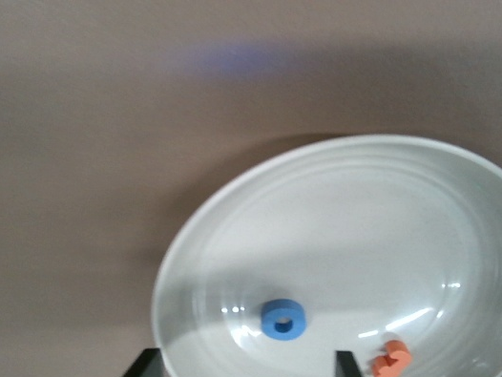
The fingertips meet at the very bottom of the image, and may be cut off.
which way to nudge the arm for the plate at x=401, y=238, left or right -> right
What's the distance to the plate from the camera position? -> 18.6 cm
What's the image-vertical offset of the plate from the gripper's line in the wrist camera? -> up: 5.3 cm
